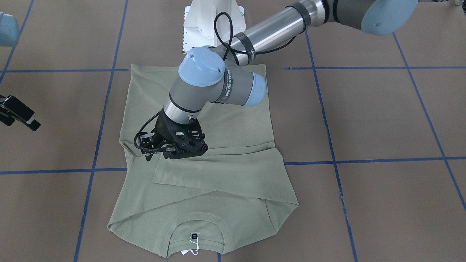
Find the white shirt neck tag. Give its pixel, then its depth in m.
(193, 238), 0.737 m
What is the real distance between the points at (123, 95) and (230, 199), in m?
0.547
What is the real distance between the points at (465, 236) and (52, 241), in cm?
123.8
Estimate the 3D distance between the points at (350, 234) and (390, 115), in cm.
48.3
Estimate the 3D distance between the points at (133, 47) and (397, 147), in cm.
107.7
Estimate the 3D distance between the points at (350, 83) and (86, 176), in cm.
101.6
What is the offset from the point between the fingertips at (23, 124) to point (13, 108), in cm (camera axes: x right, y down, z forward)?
5.3, -3.3, -8.9
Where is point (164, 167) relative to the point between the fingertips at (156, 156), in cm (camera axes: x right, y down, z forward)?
-2.0, 4.9, 14.3
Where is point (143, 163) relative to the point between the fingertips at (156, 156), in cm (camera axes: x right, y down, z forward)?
-8.5, 3.7, 14.4
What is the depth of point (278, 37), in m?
0.635
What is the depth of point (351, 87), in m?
0.995
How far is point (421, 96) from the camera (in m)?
0.988
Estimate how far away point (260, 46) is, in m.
0.626
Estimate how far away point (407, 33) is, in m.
1.128
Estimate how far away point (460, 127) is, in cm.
93.6
